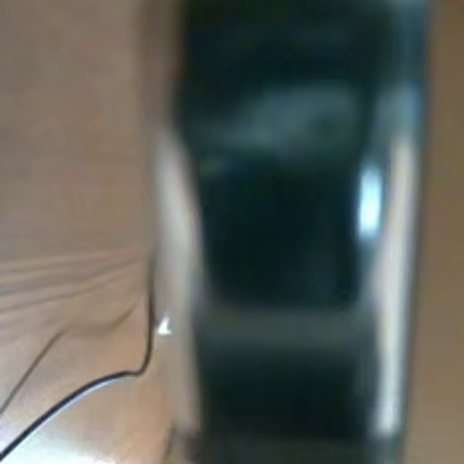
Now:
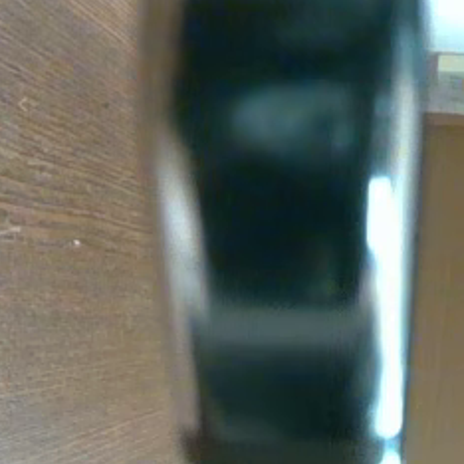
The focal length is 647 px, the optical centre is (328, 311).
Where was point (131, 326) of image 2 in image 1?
[127, 91]
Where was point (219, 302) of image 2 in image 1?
on the gripper
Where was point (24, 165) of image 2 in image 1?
out of view
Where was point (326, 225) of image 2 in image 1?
on the gripper
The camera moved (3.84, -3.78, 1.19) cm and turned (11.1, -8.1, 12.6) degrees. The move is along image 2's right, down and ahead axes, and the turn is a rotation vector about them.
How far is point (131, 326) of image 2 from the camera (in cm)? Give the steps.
Match in image 1: (127, 91)
Lens distortion: small
Without the rotation = (127, 91) rotated by (-11.1, 8.1, -12.6) degrees = (203, 263)
Shift in x = 203 - 131 = 72 px
Pixels from centre = 203 - 328 = -125 px
Depth = (focal length × move right - pixels from centre × move ahead) / shift = (647 × 3.84 - (-125) × 1.19) / 72 = (2484.48 - (-148.75)) / 72 = 2633.23 / 72 = 36.6 cm
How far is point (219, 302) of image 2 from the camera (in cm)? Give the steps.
Match in image 1: it moves with the camera, so can't triangulate
Estimated depth ≈ 5.6 cm
